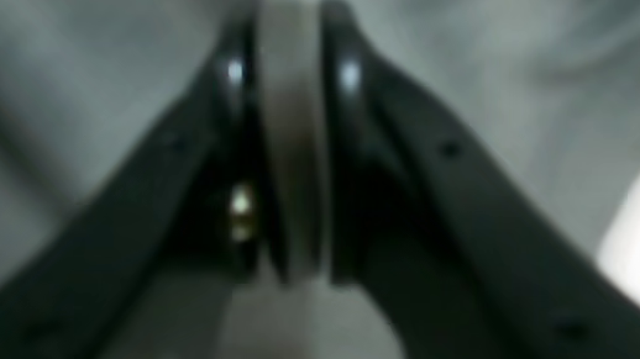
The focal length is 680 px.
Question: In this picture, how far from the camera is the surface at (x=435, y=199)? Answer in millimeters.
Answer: About 73 millimeters

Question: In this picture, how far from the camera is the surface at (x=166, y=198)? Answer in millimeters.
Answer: About 76 millimeters

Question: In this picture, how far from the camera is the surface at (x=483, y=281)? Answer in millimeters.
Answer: About 63 millimeters

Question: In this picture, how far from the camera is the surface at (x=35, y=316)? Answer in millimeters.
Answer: About 60 millimeters

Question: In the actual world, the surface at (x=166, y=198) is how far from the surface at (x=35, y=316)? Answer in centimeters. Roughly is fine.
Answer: About 2 centimeters

